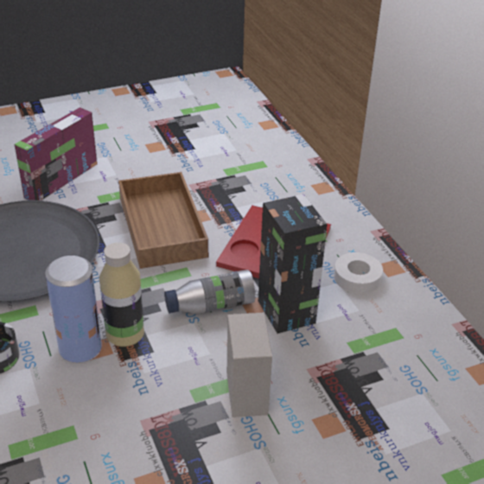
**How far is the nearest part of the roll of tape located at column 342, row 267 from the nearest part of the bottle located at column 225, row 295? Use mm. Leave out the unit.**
126

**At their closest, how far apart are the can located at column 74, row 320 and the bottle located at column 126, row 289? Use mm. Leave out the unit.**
9

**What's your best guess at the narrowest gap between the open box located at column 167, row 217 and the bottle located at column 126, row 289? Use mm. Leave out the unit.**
100

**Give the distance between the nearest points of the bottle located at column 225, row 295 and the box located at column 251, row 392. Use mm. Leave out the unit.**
97

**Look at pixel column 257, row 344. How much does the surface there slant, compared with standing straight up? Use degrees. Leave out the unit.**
90

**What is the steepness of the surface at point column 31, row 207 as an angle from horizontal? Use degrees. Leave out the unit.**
27

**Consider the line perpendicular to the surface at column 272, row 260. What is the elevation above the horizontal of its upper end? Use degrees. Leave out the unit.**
0

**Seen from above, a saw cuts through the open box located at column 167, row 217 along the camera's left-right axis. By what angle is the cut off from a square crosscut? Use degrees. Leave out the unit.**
17

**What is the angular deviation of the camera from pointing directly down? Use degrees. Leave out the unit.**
51

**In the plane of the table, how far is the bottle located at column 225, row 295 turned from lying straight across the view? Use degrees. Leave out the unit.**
18

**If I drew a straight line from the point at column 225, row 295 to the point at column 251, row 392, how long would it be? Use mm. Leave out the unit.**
173

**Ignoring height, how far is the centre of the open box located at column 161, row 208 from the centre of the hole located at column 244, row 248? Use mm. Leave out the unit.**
137

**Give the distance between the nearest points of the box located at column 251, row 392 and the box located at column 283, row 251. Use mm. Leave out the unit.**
66

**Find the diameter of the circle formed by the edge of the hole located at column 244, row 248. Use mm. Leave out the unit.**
41

